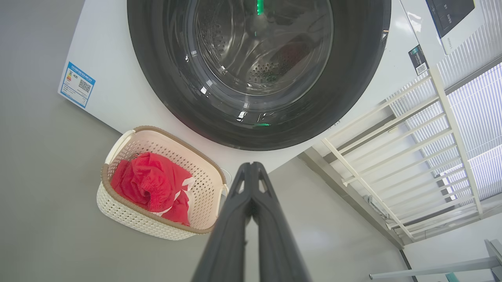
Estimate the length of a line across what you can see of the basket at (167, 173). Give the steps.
Actual size ≈ 23.9 cm
Edges: (142, 231), (182, 141)
Apparent size = √((182 - 142)² + (231 - 141)²) = 98 px
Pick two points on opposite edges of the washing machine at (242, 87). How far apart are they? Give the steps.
Actual size ≈ 84.3 cm
Edges: (58, 87), (399, 87)
Apparent size = 399 - 58 = 341 px
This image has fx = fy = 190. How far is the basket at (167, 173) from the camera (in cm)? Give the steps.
Depth = focal length × actual size / apparent size = 190 × 23.9 / 98 = 46.3 cm
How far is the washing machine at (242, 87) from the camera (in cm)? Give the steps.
Depth = focal length × actual size / apparent size = 190 × 84.3 / 341 = 47.0 cm
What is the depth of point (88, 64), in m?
0.43
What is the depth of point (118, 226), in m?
0.41
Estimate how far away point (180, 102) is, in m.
0.44
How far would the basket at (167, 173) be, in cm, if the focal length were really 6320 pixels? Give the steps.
Depth = focal length × actual size / apparent size = 6320 × 23.9 / 98 = 1541.3 cm
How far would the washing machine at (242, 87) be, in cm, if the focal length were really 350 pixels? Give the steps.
Depth = focal length × actual size / apparent size = 350 × 84.3 / 341 = 86.5 cm
